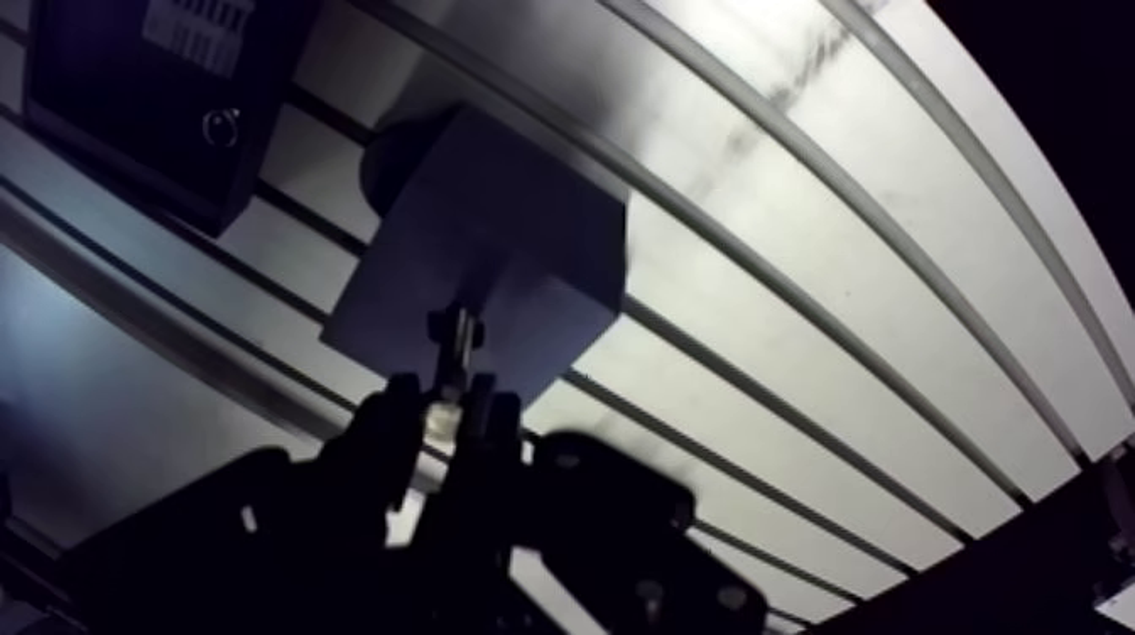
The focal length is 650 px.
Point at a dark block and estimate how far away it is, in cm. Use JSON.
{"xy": [502, 232], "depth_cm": 18.4}
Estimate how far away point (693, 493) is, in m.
0.354
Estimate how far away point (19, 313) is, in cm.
31.5
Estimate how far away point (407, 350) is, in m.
0.211
